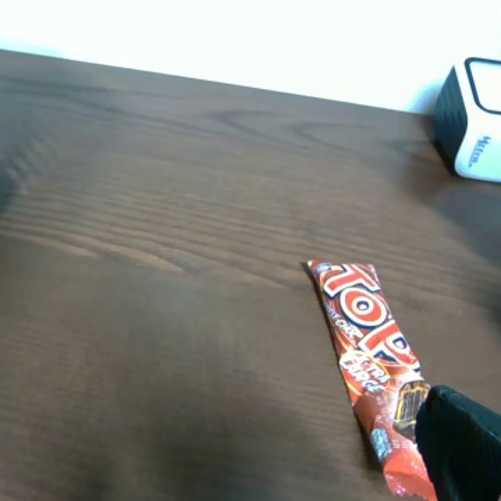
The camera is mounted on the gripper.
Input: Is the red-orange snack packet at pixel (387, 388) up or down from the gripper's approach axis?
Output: down
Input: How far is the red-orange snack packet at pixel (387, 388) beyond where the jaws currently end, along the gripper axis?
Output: 11.6 centimeters
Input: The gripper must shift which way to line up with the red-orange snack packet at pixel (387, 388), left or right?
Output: right
